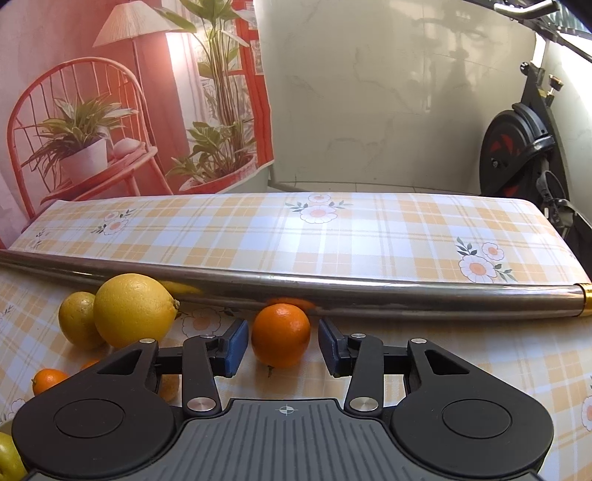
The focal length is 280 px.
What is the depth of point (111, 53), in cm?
45.6
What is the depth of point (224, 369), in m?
0.10
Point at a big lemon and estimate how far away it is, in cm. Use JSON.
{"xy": [134, 308], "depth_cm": 16.0}
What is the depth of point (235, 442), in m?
0.05
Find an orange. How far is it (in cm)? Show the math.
Position in the image: (280, 336)
Opposite edges: (280, 303), (280, 367)
Size in pixels = 367 − 303 = 64 px
Actual size ≈ 3.9 cm
Depth = focal length × actual size / size in pixels = 280 × 3.9 / 64 = 17.1 cm
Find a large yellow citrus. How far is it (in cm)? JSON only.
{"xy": [74, 314], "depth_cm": 16.5}
